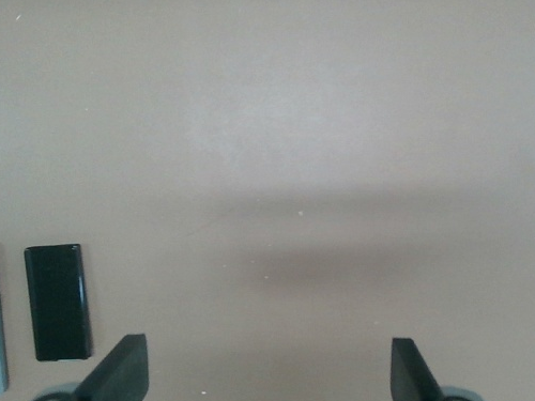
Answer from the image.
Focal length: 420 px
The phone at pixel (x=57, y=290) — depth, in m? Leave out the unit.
0.548

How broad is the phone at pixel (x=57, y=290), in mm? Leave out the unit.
76

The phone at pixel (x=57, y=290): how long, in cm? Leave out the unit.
15.6

